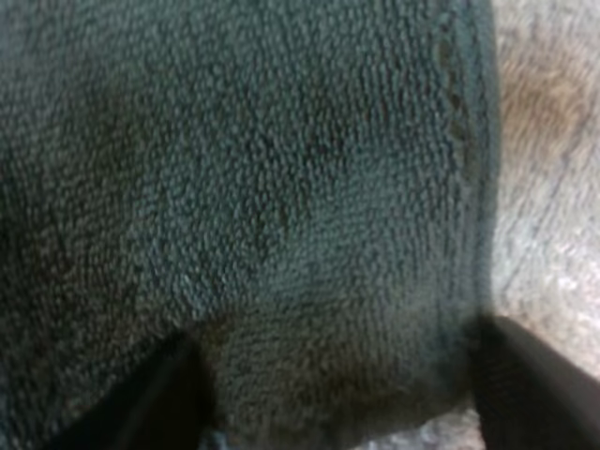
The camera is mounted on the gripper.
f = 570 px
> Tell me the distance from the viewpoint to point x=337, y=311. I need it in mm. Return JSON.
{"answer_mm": 102}
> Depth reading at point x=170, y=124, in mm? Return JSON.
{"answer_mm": 95}
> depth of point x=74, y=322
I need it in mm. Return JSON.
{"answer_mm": 97}
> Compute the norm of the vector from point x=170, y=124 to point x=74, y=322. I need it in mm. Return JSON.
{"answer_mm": 37}
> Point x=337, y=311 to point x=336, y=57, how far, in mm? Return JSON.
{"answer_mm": 44}
